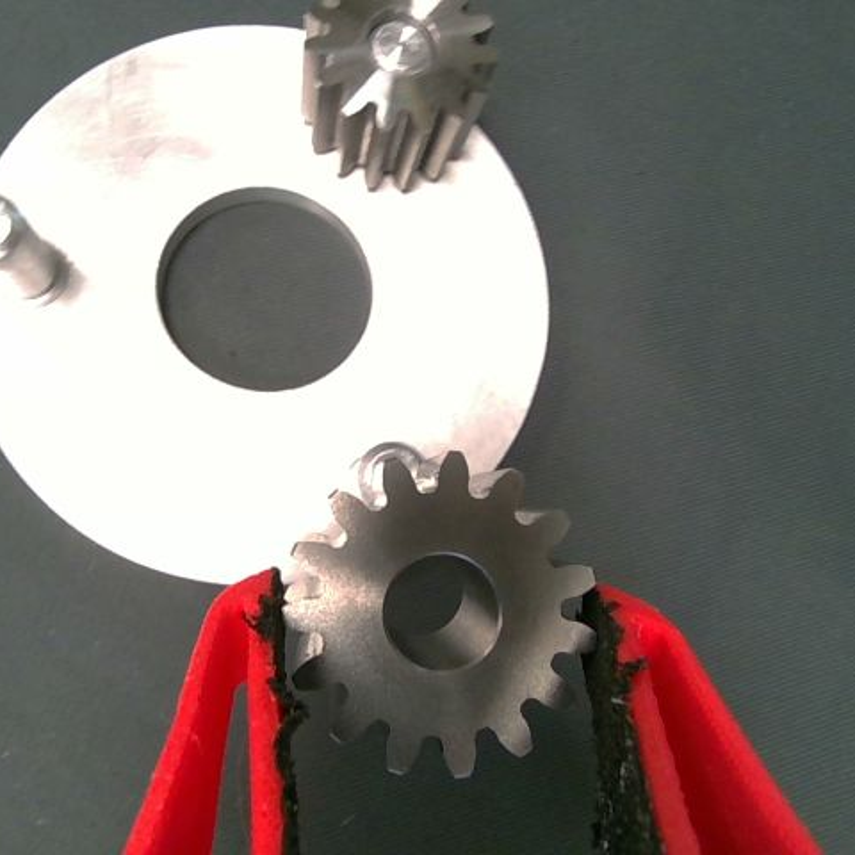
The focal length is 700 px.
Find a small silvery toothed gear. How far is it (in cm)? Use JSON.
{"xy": [458, 677], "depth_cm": 8.5}
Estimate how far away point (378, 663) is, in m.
0.085
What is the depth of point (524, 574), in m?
0.088
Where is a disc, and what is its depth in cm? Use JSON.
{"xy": [189, 472], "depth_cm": 15.2}
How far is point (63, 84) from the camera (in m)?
0.168
